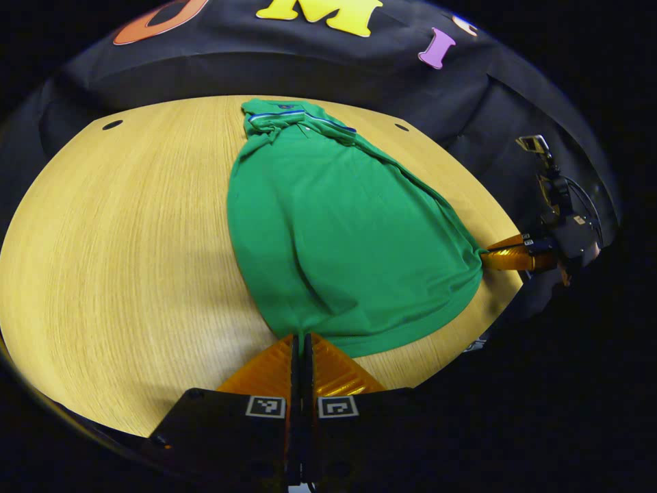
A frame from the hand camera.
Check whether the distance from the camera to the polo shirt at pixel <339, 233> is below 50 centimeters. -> yep
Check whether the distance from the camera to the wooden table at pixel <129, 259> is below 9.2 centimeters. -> nope
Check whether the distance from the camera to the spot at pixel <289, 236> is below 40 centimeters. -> yep
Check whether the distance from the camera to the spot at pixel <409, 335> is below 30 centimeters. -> yep
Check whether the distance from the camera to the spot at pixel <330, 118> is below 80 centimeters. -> yep
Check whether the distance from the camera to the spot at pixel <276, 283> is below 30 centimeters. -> yep
